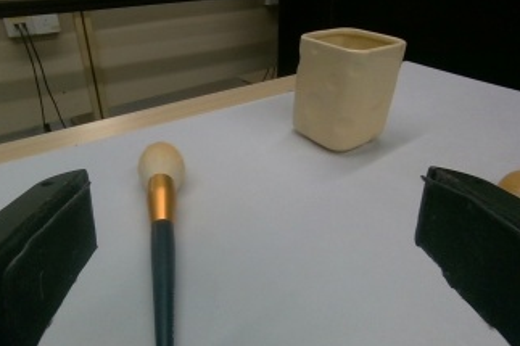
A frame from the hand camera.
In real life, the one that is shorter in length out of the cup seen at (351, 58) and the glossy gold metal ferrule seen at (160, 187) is the glossy gold metal ferrule.
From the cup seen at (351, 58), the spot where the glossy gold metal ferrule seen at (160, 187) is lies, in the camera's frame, 6.5 inches to the left, 4.4 inches down and 1.4 inches back.
